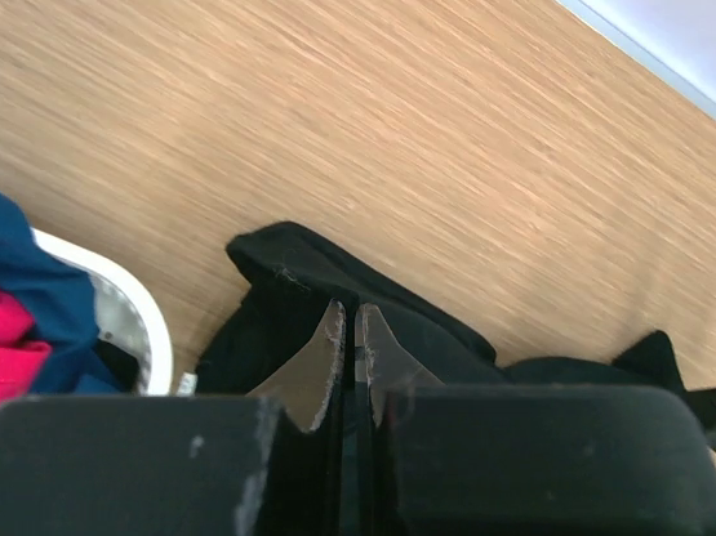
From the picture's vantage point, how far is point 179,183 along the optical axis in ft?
1.330

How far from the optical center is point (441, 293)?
1.507 ft

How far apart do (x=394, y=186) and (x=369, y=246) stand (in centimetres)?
6.1

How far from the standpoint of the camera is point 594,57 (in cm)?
53.8

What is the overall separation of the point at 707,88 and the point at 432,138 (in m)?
0.369

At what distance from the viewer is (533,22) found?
521 mm

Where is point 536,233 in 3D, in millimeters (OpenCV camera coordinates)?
(175, -34, 493)

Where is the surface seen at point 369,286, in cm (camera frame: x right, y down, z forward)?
(1.0, 1.6, 43.3)

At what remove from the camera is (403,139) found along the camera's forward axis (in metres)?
0.464

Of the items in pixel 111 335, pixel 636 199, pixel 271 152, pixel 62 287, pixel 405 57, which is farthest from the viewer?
pixel 636 199

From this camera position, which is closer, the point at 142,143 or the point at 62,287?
the point at 62,287

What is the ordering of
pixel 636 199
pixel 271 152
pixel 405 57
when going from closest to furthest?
pixel 271 152 → pixel 405 57 → pixel 636 199

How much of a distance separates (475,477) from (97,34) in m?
0.471

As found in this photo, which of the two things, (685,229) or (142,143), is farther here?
(685,229)

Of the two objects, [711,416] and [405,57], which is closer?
[711,416]

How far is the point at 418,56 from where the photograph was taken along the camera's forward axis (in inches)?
18.81

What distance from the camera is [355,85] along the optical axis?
0.456m

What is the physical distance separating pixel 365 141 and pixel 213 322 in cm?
20.5

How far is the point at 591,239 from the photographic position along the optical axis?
0.512 metres

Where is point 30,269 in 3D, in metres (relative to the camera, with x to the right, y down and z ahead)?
(-0.195, 0.001, 0.302)

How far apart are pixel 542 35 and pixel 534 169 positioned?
150 mm

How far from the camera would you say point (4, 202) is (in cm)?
29.8

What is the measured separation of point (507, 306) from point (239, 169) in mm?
273
